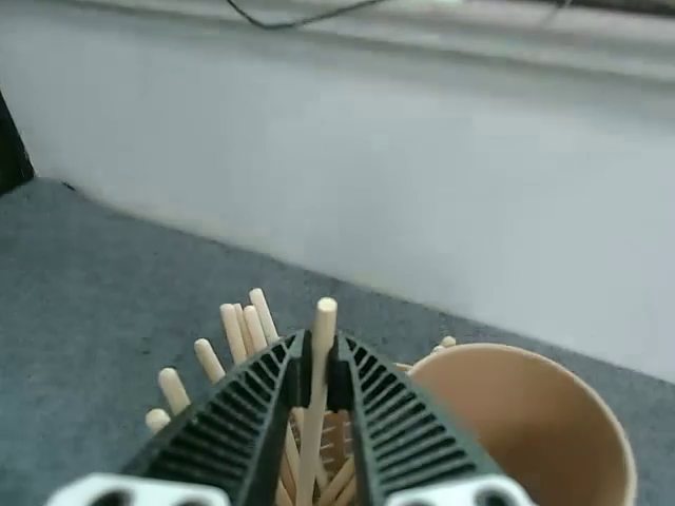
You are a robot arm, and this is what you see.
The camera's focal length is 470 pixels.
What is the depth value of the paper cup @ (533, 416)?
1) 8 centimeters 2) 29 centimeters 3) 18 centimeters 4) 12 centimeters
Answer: 3
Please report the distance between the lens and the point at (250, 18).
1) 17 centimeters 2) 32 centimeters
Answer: 2
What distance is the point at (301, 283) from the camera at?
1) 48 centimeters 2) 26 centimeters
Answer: 1
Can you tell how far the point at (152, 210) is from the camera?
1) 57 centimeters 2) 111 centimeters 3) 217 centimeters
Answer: 1
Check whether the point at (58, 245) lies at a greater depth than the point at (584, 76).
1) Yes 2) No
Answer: 1
